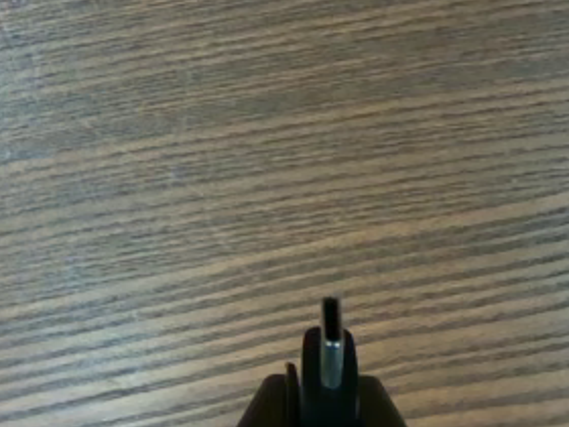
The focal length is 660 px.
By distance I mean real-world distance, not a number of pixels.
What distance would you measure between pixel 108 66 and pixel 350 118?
2.11 inches

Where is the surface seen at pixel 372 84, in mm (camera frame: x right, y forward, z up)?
(19, 141, 28)

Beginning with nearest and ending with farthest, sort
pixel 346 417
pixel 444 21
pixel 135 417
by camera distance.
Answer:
pixel 346 417 < pixel 444 21 < pixel 135 417

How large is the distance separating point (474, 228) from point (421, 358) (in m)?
0.04

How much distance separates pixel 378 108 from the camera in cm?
14.3

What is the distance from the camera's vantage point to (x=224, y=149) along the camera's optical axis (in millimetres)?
149

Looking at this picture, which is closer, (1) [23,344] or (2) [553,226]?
(2) [553,226]

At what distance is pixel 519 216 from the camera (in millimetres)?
150

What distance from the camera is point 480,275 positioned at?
0.16 metres

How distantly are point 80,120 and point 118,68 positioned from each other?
0.01m

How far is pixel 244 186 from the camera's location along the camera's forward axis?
152 millimetres

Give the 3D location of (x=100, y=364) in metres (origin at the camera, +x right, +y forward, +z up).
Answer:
(-0.046, 0.173, -0.038)

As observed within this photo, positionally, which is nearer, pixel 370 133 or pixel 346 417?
pixel 346 417

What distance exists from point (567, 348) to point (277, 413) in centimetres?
11.0

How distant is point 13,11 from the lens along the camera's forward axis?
0.460 feet

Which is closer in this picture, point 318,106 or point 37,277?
point 318,106

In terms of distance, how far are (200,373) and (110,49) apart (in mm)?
83

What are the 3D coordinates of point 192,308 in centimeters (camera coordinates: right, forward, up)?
(-2.2, 16.5, -2.3)

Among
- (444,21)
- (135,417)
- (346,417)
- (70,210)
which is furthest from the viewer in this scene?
(135,417)

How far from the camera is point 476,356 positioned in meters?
0.17

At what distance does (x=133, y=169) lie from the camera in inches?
5.99

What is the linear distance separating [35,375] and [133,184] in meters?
0.06

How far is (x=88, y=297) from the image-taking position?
0.544 ft
